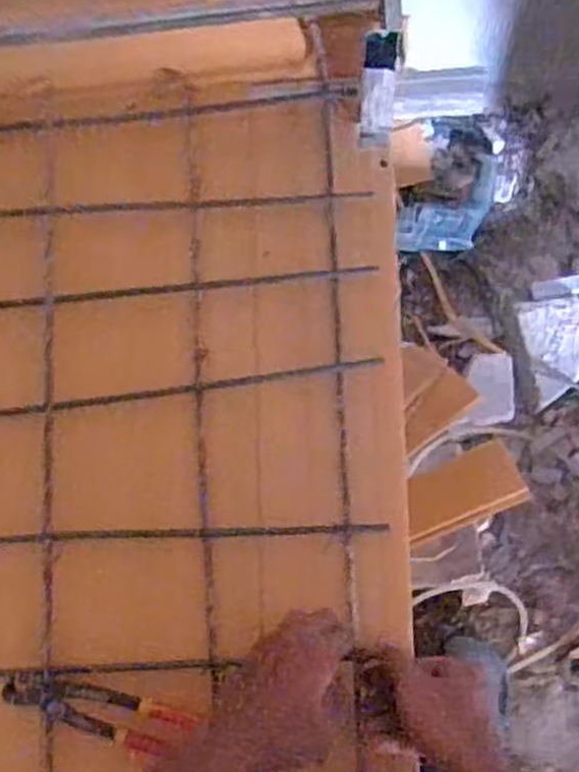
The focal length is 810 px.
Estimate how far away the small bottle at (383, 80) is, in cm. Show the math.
Endpoints: (385, 28), (373, 144)
Physical size ≈ 10.0 cm
Apparent size = sqrt((385 - 373)^2 + (144 - 28)^2) = 117 px
Depth = focal length * physical size / apparent size = 810 * 10.0 / 117 = 69.2 cm
